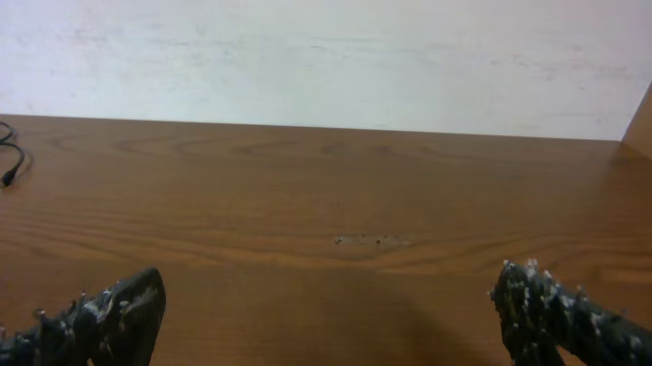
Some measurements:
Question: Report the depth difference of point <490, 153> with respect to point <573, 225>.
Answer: Approx. 15.8cm.

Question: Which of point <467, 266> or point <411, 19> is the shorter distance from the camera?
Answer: Point <467, 266>.

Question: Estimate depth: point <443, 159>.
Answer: Approx. 52.3cm.

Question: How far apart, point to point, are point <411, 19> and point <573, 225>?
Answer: Approx. 37.1cm.

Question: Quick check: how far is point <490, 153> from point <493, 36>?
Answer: Approx. 18.9cm.

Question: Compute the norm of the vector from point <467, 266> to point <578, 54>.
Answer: Approx. 45.8cm.

